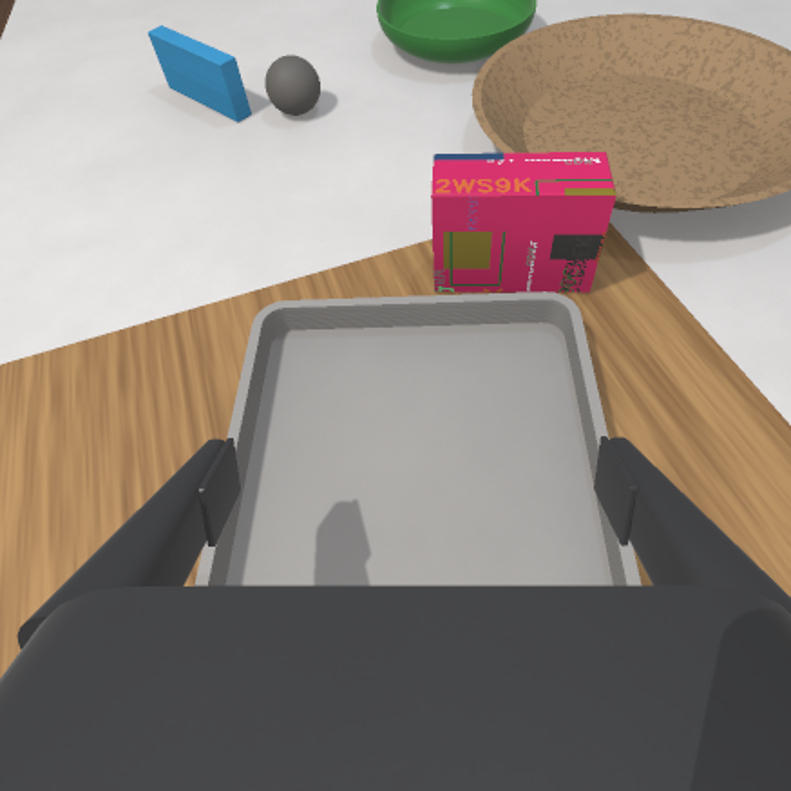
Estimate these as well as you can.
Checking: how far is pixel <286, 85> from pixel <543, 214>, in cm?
18
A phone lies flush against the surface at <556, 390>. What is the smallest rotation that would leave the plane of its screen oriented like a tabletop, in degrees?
0
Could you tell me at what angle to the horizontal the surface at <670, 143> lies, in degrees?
0
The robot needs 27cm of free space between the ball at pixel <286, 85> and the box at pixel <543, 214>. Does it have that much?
No
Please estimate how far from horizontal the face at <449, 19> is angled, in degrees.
0
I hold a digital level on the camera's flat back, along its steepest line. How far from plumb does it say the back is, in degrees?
56
